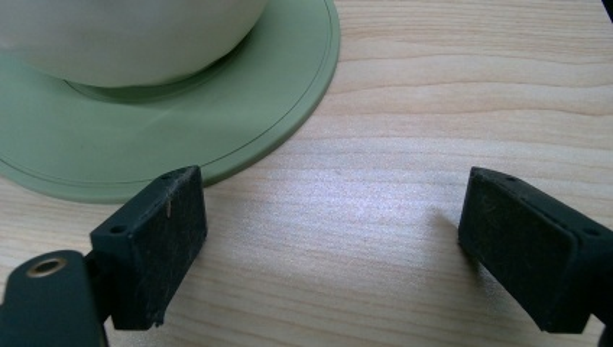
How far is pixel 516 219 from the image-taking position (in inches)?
2.70

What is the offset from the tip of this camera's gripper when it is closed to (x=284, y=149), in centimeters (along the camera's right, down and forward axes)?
(-1.7, -1.5, 0.1)

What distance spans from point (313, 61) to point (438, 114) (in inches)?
2.13

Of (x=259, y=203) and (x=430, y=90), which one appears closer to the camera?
(x=259, y=203)

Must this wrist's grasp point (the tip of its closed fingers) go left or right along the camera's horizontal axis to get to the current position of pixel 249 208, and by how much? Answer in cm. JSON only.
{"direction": "left", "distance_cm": 2.7}

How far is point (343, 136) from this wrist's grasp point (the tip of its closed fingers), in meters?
0.021

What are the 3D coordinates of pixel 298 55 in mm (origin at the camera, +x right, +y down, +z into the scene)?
(-3, -49, 130)

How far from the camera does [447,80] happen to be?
0.424ft

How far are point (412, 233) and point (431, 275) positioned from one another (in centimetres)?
1.3

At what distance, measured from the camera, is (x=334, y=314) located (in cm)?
8.9

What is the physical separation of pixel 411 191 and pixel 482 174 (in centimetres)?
2.8

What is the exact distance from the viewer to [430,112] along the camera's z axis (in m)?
0.122

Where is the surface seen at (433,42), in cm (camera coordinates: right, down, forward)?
(5.7, -5.8, 14.0)

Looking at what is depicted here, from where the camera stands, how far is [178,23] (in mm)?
81

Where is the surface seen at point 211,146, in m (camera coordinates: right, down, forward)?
(-0.033, -0.009, 0.110)

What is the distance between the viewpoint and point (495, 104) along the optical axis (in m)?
0.124

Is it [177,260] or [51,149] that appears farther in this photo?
[51,149]

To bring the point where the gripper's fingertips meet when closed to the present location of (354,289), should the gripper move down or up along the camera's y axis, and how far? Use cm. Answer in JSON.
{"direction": "down", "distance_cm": 2.8}

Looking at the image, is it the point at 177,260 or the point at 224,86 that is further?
the point at 224,86

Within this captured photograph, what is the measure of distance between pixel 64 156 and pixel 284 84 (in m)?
0.082

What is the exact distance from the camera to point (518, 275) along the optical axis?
6.9cm

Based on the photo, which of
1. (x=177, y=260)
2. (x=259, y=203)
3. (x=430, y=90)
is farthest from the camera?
(x=430, y=90)

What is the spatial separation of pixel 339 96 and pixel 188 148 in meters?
0.060

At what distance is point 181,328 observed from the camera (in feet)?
0.287

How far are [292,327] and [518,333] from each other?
6.3cm

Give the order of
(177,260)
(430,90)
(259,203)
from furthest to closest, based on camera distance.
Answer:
(430,90) > (259,203) > (177,260)

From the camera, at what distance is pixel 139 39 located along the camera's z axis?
0.263 ft
